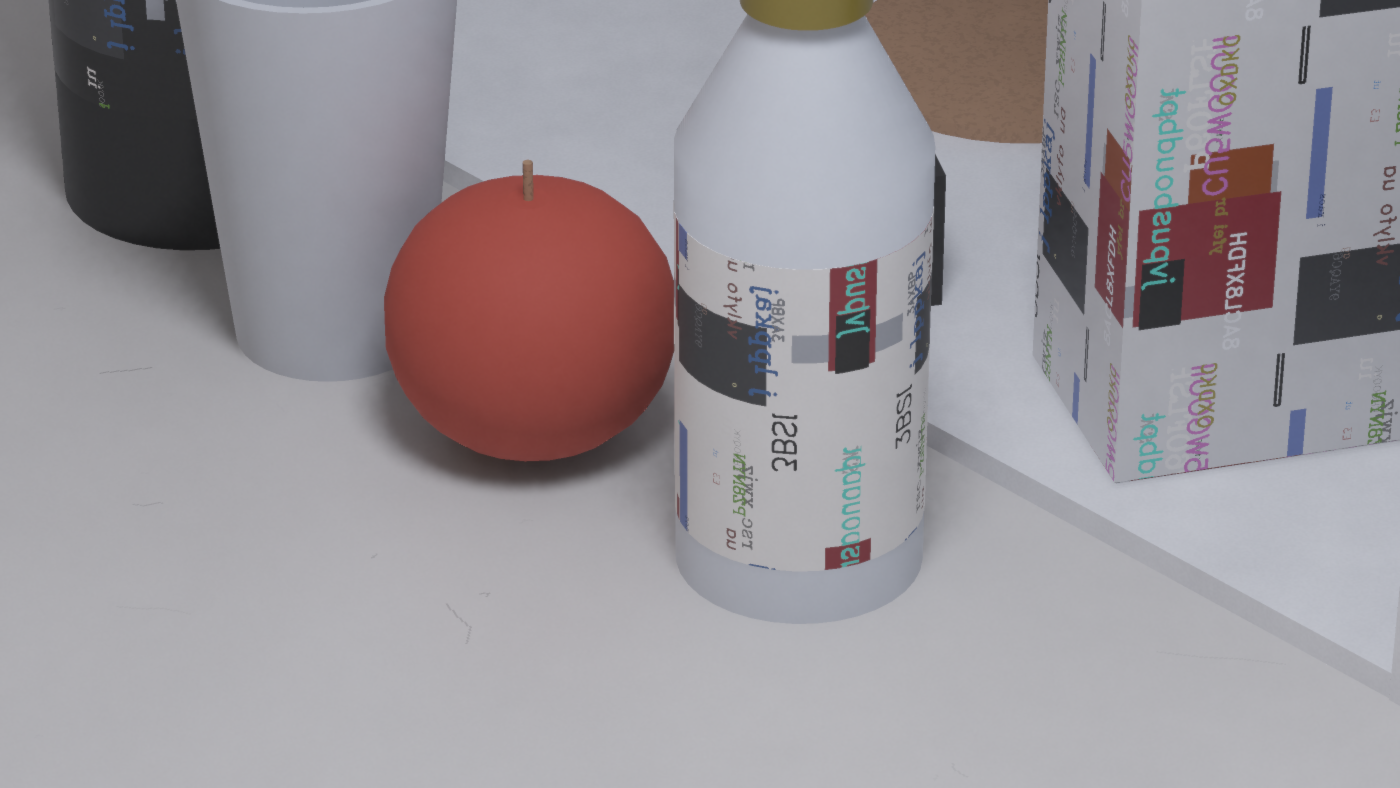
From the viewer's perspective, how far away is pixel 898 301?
1.043 meters

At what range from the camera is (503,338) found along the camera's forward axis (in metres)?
1.097

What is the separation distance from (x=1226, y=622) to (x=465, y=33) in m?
0.346

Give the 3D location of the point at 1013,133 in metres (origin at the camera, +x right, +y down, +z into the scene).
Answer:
(0.086, -0.072, 1.263)

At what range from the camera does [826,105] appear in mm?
1018

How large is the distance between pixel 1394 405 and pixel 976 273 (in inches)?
5.09

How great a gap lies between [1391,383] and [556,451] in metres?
0.206

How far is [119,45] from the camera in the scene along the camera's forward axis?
119.9 centimetres

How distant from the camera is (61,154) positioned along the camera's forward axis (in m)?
1.274

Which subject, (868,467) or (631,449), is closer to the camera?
(868,467)

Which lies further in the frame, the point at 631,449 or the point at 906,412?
the point at 631,449

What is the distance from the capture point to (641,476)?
1.133 m

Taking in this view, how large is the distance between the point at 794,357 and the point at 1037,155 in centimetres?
23.7

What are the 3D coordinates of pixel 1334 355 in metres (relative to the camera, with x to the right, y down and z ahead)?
(0.154, -0.009, 1.114)

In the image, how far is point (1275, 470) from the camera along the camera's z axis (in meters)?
1.123

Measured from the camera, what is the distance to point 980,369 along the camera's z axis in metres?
1.163

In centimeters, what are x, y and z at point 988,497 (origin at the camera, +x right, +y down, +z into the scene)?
(7.1, 2.5, 112.5)

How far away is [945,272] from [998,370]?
0.166ft

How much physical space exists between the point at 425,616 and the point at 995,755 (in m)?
0.143

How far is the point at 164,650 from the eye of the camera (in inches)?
42.12
